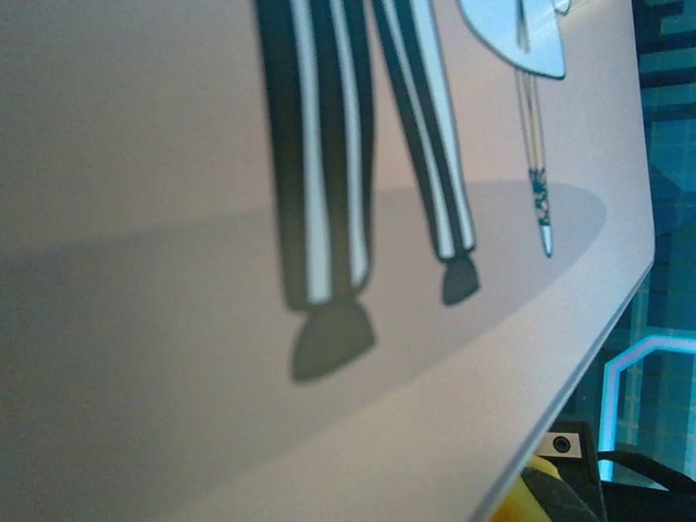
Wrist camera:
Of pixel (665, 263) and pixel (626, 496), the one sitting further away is pixel (665, 263).
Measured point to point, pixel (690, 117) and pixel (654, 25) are 13 centimetres apart.
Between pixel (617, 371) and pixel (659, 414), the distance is 7 centimetres.
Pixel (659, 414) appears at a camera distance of 55 centimetres.
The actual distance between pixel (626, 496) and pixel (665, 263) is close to 45 centimetres.
